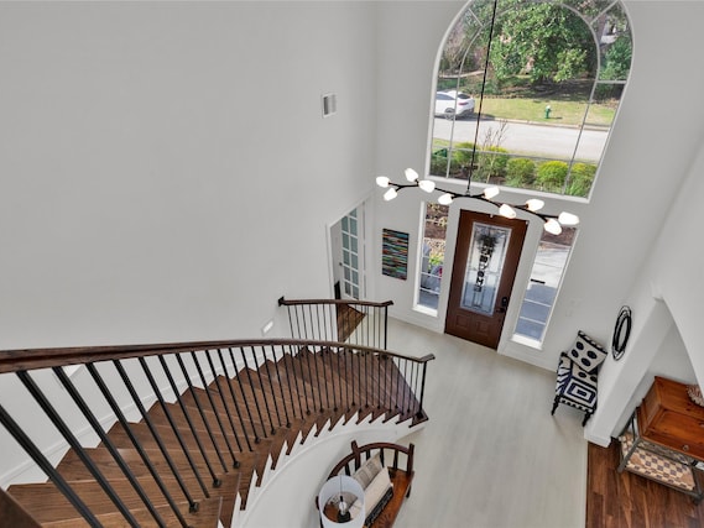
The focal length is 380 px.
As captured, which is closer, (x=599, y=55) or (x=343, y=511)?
(x=343, y=511)

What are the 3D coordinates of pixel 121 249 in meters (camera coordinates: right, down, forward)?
(-1.43, -0.09, 2.32)

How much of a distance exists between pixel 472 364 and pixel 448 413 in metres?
0.96

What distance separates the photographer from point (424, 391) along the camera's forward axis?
16.4 feet

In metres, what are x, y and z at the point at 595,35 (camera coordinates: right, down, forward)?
(2.29, -2.15, 3.56)

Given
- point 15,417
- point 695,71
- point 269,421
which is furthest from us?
point 695,71

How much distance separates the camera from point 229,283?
3.21m

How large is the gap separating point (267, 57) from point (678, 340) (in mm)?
4532

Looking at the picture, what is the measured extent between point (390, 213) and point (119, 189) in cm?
377

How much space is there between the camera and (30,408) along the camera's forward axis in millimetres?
2140

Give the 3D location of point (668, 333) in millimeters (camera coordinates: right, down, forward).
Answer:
(2990, 654, 3593)

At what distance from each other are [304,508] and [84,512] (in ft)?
8.65

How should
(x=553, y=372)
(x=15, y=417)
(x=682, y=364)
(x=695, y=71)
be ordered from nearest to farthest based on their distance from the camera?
(x=15, y=417) < (x=695, y=71) < (x=682, y=364) < (x=553, y=372)

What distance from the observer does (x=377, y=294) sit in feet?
20.4

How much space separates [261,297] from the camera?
365 centimetres

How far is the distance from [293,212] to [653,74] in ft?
11.4

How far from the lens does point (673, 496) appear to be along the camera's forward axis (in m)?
3.82

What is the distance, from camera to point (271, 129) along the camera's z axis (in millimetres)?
3216

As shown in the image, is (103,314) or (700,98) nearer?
(103,314)

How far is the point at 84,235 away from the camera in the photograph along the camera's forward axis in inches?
83.4

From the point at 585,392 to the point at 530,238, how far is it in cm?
191

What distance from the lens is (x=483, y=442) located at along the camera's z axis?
4.35 metres
